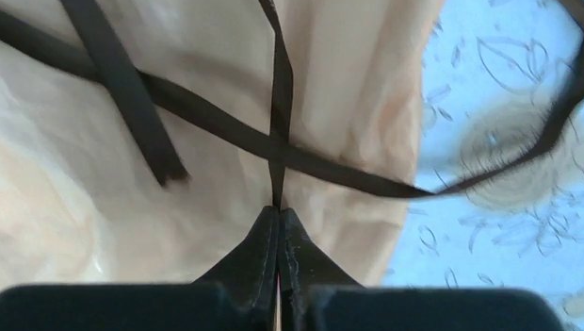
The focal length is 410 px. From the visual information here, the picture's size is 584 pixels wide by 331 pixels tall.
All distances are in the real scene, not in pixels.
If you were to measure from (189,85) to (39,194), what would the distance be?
0.072 metres

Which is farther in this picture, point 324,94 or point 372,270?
point 372,270

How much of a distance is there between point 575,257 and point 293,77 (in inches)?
5.26

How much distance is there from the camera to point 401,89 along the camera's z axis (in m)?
0.137

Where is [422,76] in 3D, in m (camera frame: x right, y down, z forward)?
(0.044, -0.030, 0.138)

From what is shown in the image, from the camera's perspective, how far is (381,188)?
151mm

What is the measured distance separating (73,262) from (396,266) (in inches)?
5.13

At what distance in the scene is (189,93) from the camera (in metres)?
0.141

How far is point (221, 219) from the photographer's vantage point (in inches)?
6.21

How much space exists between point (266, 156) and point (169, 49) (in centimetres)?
4.9

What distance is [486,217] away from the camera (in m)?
0.158

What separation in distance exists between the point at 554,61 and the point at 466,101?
3.0 centimetres

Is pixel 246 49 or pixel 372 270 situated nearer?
pixel 246 49

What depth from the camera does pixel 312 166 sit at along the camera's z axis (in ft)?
0.484

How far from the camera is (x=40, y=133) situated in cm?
14.3

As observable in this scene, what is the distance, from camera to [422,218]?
15.9 centimetres

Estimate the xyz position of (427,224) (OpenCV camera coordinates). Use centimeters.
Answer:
(5.2, 2.3, 15.9)

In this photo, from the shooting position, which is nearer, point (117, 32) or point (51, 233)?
point (117, 32)

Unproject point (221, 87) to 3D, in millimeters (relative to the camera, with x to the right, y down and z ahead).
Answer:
(-24, -27, 141)

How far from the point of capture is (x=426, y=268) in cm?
16.7

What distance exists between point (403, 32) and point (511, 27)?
0.116ft
